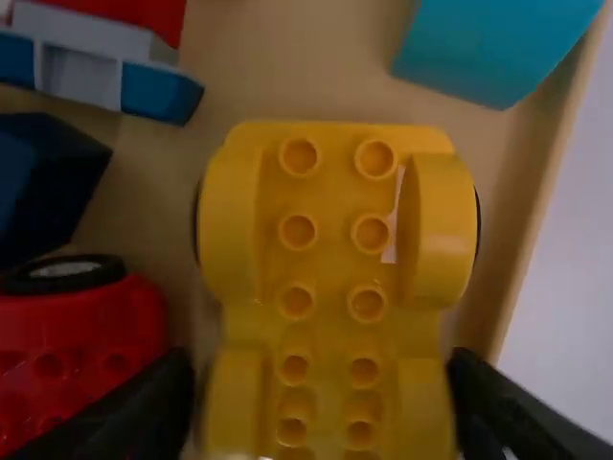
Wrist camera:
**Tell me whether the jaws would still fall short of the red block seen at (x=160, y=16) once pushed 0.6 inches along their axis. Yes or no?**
Yes.

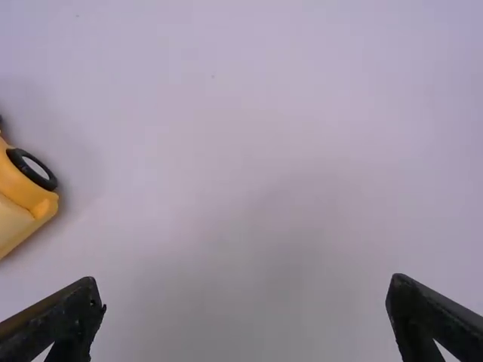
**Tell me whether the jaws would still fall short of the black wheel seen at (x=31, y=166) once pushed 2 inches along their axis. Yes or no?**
Yes.

